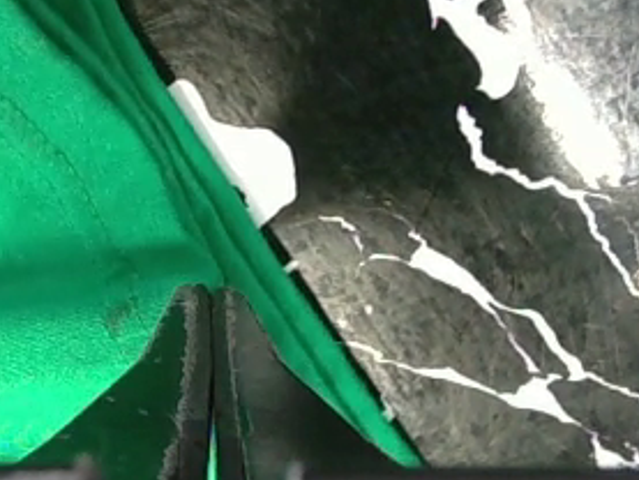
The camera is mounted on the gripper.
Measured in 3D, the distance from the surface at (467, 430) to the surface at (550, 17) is 0.081m.
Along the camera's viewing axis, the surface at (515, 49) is 0.147m out.
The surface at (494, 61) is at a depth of 0.148m.
